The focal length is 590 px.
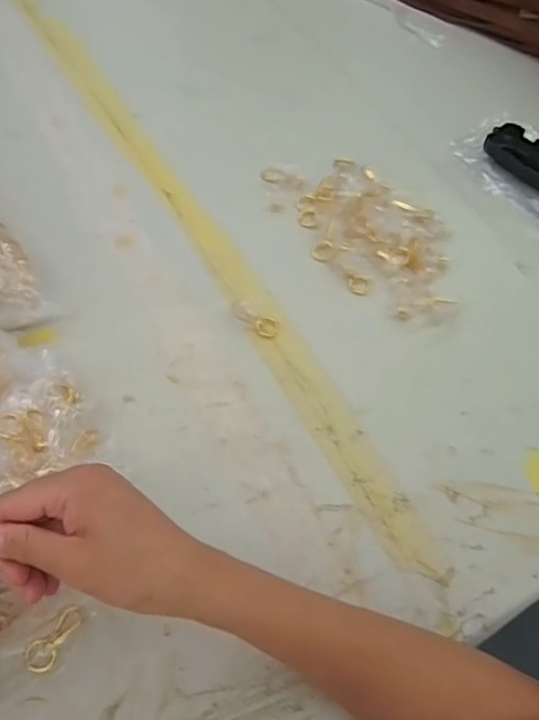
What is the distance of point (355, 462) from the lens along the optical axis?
517mm

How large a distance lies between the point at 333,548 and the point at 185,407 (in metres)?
0.178

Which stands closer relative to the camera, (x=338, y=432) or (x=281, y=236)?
(x=338, y=432)

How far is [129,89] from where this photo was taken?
0.771m

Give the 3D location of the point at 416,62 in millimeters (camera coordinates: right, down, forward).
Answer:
(202, -414, 871)

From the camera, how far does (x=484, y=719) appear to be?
361 millimetres

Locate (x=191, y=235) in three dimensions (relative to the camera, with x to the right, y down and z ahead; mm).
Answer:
(-87, -134, 650)

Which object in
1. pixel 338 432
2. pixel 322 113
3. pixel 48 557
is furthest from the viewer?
pixel 322 113

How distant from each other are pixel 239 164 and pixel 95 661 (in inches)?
21.93

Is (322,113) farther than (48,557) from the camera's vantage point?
Yes

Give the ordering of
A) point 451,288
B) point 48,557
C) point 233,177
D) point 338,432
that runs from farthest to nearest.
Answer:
point 233,177 → point 451,288 → point 338,432 → point 48,557

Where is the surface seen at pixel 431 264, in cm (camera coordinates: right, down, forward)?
(16.7, -9.7, 63.8)

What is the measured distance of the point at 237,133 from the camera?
768 millimetres

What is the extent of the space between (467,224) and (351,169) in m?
0.143

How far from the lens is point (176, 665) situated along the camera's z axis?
1.356 feet

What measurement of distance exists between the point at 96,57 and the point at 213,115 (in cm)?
18.1

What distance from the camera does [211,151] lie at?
2.399 ft

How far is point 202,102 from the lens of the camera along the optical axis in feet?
2.595

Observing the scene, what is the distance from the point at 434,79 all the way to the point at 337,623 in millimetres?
760

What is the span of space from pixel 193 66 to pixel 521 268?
51.5 centimetres

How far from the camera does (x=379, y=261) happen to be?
0.624 m

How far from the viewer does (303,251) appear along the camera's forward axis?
64.5 cm

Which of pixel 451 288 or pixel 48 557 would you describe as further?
pixel 451 288
